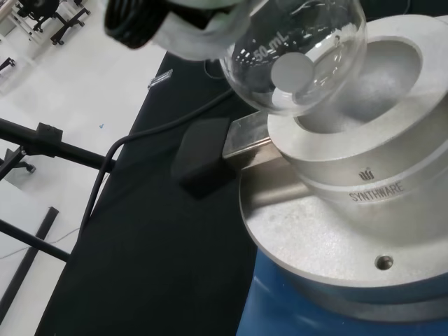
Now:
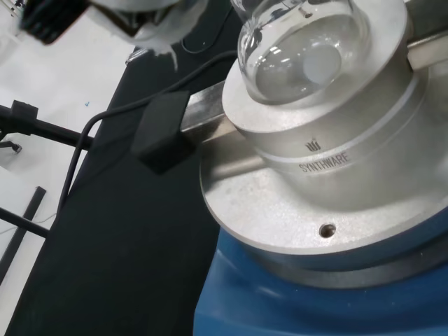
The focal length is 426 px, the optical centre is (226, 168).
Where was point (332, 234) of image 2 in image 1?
[389, 266]
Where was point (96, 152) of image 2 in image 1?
[119, 176]
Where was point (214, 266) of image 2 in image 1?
[252, 294]
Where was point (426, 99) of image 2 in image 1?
out of view
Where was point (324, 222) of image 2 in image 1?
[379, 254]
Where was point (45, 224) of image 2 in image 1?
[59, 244]
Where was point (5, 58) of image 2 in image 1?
[22, 80]
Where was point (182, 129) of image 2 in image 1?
[224, 155]
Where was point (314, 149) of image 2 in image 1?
[367, 178]
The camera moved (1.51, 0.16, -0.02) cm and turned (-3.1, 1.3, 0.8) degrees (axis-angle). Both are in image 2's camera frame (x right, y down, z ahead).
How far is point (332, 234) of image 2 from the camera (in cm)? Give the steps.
In image 1: (389, 266)
Lens distortion: small
Corrected for the turn = (389, 266) rotated by (3.1, -1.3, -0.8) degrees = (378, 239)
Parallax in x = 378 - 332 = 46 px
Pixels from centre = 378 - 226 = 152 px
Depth = (focal length · move right - pixels from centre · move ahead) / parallax = (426 · 1.51 - 152 · (-0.02)) / 46 = (643.26 - (-3.04)) / 46 = 646.3 / 46 = 14.0 cm
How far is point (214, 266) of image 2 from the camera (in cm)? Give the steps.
In image 1: (252, 294)
Lens distortion: small
Corrected for the turn = (252, 294) rotated by (3.1, -1.3, -0.8) degrees = (244, 269)
Parallax in x = 244 - 214 = 30 px
Pixels from centre = 244 - 226 = 18 px
Depth = (focal length · move right - pixels from centre · move ahead) / parallax = (426 · 1.51 - 18 · (-0.02)) / 30 = (643.26 - (-0.36)) / 30 = 643.62 / 30 = 21.5 cm
